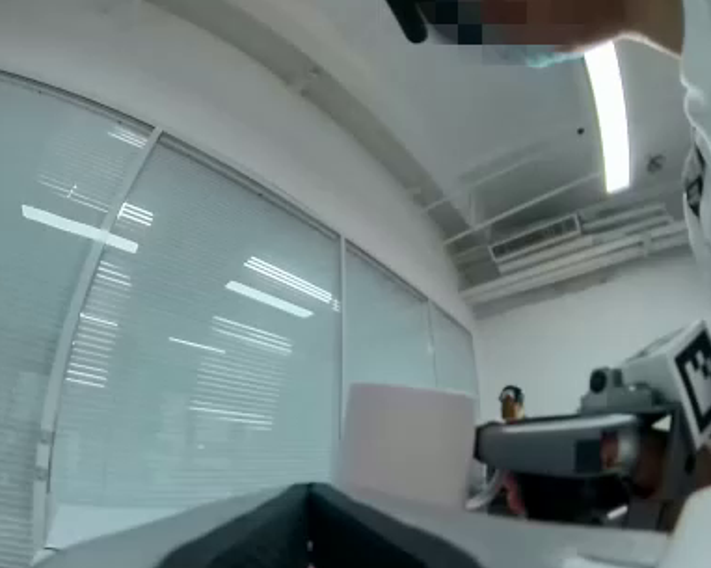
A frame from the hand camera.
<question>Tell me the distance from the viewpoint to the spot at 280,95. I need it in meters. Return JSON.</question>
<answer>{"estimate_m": 2.01}</answer>
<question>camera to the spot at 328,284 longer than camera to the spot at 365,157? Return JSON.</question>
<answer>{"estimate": false}</answer>
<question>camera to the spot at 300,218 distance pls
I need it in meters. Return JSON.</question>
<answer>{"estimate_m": 1.66}</answer>
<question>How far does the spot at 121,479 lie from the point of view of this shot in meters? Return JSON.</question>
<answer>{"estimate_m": 0.50}</answer>
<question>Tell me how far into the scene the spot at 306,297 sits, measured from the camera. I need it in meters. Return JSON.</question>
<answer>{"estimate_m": 1.44}</answer>
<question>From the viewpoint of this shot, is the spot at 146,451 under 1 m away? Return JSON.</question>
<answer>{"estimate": true}</answer>
